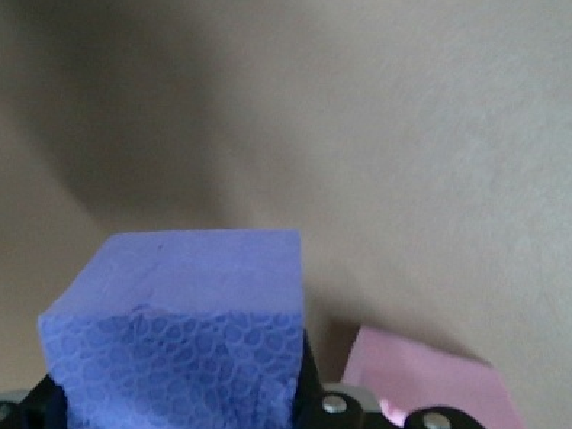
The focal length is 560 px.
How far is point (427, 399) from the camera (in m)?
0.242
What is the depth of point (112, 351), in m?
0.123
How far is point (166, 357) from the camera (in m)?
0.122
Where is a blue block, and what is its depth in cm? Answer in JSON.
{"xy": [173, 342], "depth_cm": 12.1}
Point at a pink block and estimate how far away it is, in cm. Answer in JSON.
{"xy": [411, 376], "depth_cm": 24.9}
